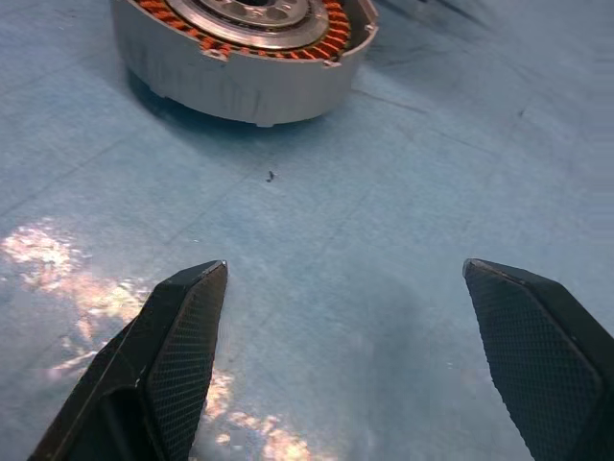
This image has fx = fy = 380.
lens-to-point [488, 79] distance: 21.9 cm
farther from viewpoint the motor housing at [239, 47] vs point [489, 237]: point [489, 237]
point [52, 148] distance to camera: 11.4 cm
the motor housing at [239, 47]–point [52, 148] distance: 6.5 cm
